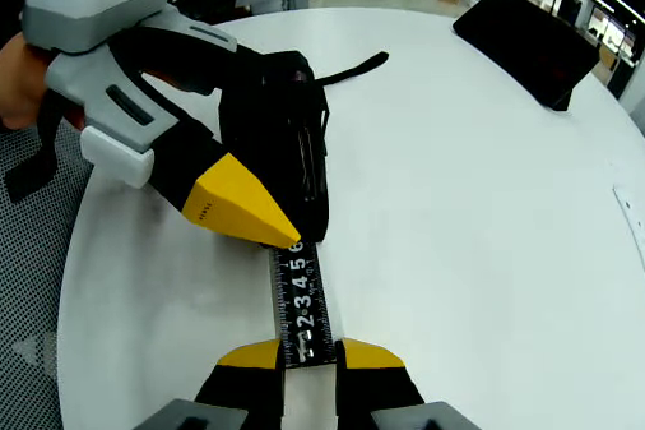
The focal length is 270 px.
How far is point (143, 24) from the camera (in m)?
0.111
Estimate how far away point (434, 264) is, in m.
0.146
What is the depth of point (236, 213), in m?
0.105
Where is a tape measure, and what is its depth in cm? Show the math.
Position in the image: (306, 338)
Endpoints: (276, 309), (325, 300)
Apparent size = sqrt((325 - 276)**2 + (309 - 300)**2) = 50 px
Real size ~ 2.1 cm
Depth = focal length * real size / apparent size = 270 * 2.1 / 50 = 11.3 cm
